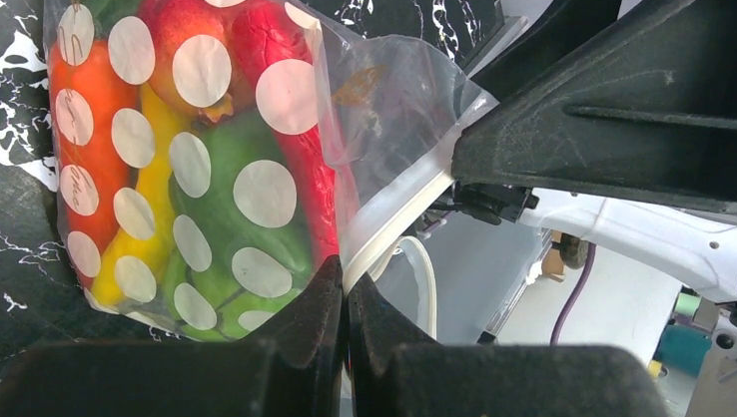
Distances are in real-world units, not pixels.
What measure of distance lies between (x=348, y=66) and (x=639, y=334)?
8.402 ft

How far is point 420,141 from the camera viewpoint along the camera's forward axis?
0.142m

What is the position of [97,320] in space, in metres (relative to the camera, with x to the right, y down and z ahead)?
(-0.195, 0.081, 0.299)

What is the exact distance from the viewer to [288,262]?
0.179m

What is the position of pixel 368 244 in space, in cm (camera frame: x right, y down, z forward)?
(0.0, 1.0, 11.7)

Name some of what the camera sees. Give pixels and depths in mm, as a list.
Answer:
- zipper [404,208]: 127 mm

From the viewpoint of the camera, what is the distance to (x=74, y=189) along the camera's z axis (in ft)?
0.766

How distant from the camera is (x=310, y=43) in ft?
0.551

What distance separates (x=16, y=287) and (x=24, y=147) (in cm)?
8.9

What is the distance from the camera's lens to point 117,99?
0.206 m

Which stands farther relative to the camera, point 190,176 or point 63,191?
point 63,191

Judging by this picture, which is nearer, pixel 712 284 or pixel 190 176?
pixel 190 176

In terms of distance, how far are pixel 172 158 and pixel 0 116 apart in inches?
4.83

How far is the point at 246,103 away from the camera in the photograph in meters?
0.175

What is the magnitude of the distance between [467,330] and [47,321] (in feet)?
2.262

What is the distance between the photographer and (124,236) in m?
0.226

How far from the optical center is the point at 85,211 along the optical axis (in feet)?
0.767

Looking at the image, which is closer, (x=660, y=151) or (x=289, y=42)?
(x=660, y=151)
